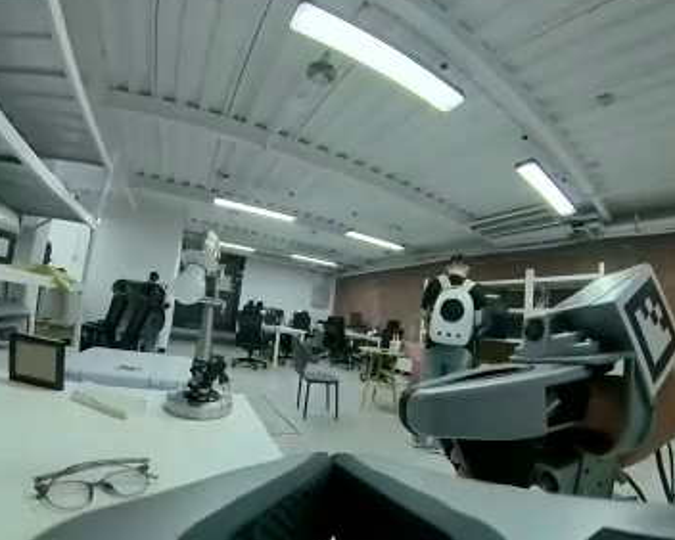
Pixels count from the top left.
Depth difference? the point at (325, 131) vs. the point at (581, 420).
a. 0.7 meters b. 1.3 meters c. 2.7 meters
c
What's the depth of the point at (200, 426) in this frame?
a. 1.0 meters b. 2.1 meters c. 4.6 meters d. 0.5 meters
d
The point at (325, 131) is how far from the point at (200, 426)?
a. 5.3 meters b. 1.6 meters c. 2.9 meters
c
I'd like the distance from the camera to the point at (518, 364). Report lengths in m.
0.2 meters
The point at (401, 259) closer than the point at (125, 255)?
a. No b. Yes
a
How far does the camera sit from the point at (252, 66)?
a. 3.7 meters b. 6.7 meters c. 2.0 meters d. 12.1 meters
c
